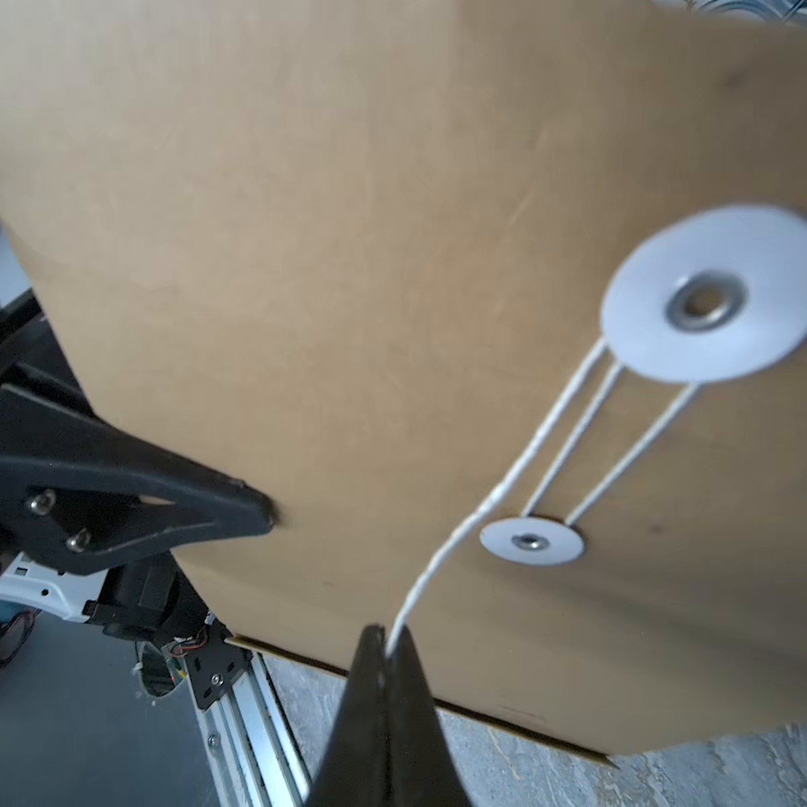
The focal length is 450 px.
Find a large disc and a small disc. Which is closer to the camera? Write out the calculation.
Large disc: at (768, 335), depth ~ 5.5 cm
Small disc: at (505, 542), depth ~ 11.2 cm
Compare the depths: 5.5 < 11.2
Closer: large disc
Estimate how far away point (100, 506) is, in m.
0.151
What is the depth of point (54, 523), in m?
0.138
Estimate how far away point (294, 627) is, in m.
0.219
